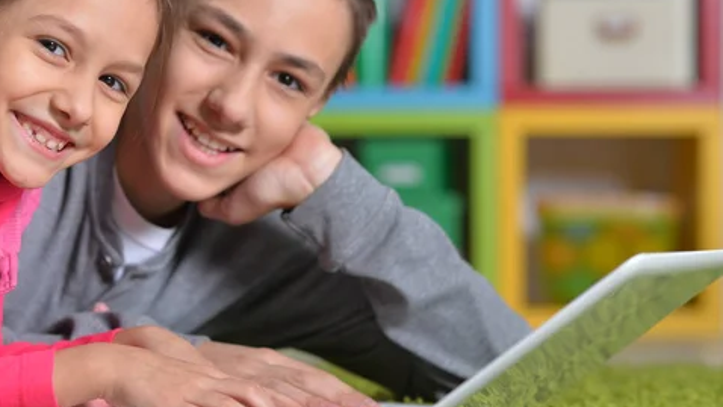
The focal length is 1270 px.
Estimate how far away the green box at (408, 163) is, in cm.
249.6
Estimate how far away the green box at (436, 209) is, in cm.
244.5
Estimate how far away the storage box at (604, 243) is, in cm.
255.1
